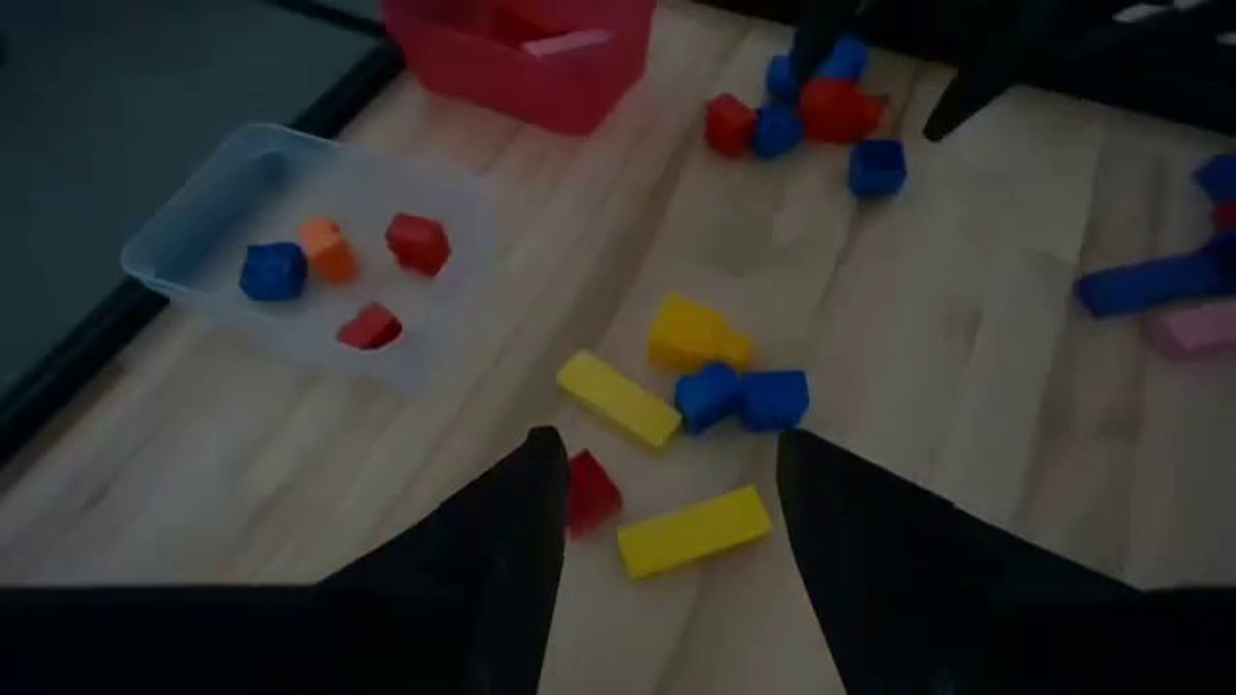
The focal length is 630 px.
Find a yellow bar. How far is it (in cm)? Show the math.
Location: (694, 531)
Opposite edges: (620, 557), (764, 510)
Span in pixels = sqrt((764 - 620)^2 + (557 - 510)^2) = 151 px
Actual span: about 7.5 cm
Depth = focal length * actual span / span in pixels = 630 * 7.5 / 151 = 31.3 cm
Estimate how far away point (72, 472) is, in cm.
35.6
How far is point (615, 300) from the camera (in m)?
0.399
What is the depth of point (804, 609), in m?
0.304
